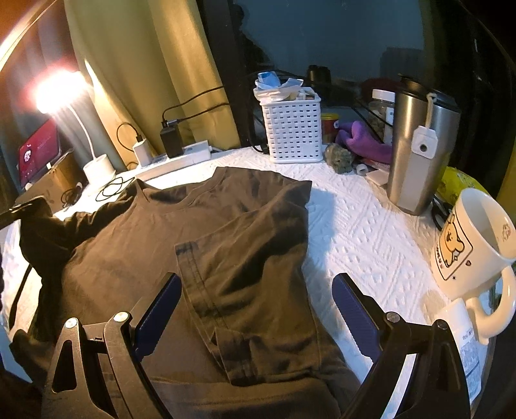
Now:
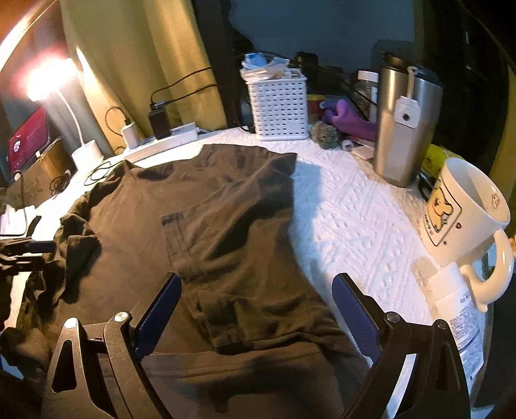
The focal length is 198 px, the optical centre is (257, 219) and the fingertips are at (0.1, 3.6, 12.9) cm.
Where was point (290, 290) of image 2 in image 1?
[302, 330]
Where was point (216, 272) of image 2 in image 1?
[230, 307]
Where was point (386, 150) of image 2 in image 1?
[401, 179]
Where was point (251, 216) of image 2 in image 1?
[265, 252]
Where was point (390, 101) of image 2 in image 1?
[407, 129]
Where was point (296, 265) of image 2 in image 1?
[309, 306]
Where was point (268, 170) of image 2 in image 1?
[283, 202]
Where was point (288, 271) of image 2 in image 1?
[301, 312]
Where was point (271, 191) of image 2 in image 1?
[286, 226]
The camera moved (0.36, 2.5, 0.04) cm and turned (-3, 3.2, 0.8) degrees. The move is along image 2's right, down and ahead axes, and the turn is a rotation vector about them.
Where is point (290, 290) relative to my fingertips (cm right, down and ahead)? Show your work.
Same point in image 1: (302, 330)
Lens distortion: too large to triangulate
Depth ≈ 13.6 cm
Right of the camera ≈ 2.4 cm
Down from the camera ≈ 5.2 cm
Offset = (right, down, depth) − fingertips = (2.4, 5.2, 13.6) − (0.1, 3.6, 12.9) = (2.3, 1.6, 0.7) cm
Would the fingertips close on that exact spot? maybe
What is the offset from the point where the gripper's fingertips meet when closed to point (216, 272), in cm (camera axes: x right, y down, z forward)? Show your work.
Same point in image 1: (230, 307)
Lens distortion: too large to triangulate
Depth ≈ 16.7 cm
Right of the camera ≈ -3.6 cm
Down from the camera ≈ 4.7 cm
Offset = (right, down, depth) − fingertips = (-3.6, 4.7, 16.7) − (0.1, 3.6, 12.9) = (-3.7, 1.1, 3.8) cm
Would the fingertips close on that exact spot? no
